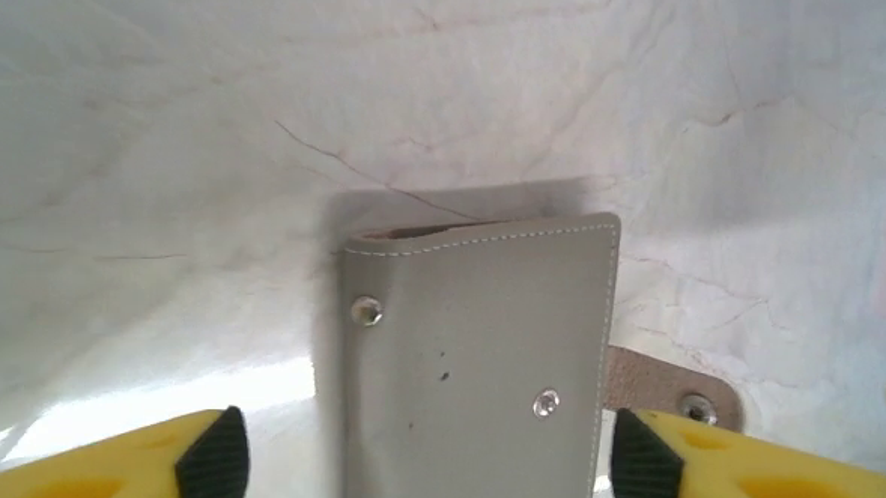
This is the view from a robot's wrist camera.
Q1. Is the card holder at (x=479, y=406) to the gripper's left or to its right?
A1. right

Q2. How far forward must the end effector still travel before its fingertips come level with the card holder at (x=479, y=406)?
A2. 4.7 centimeters

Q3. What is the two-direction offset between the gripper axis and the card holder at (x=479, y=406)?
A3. right 1.3 centimeters, then down 3.7 centimeters

